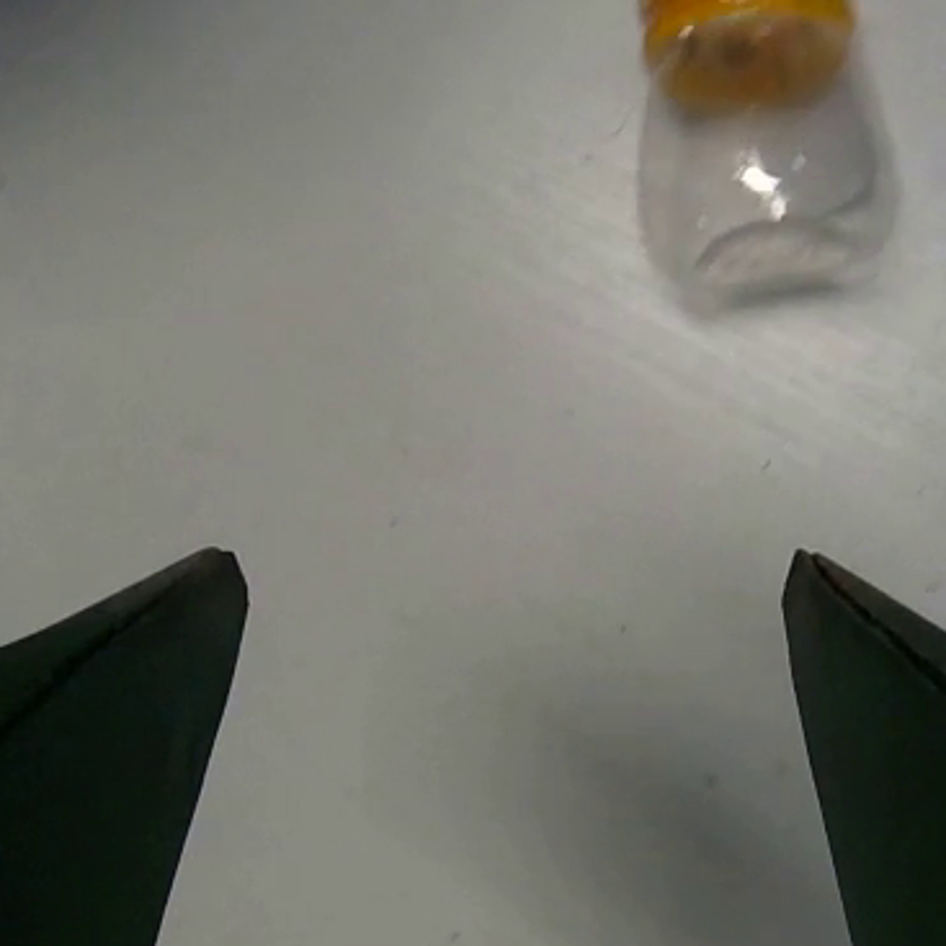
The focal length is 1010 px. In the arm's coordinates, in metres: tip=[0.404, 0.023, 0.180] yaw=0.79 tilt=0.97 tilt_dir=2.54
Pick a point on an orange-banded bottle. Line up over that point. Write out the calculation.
Orange-banded bottle: pixel (761, 114)
Spot straight below the gripper: (667, 550)
Error right in the image ≈ 0.030 m
Error up in the image ≈ 0.128 m
Image right, in the arm's axes = (cos(yaw), sin(yaw)) = (cos(0.79), sin(0.79)) = (0.704, 0.710)
Image up, in the arm's axes = (-sin(yaw), cos(yaw)) = (-0.710, 0.704)
Move = error right · image right + error up · image up = 0.030 · (0.704, 0.710) + 0.128 · (-0.710, 0.704) = (-0.070, 0.111) m
Goal = tip + move = (0.404, 0.023) + (-0.070, 0.111) = (0.334, 0.134) m
Length of the move = √((-0.070)² + 0.111²) = 0.131 m
Lined up before moving (within 0.02 m)? 0.131 ≥ 0.02, so no
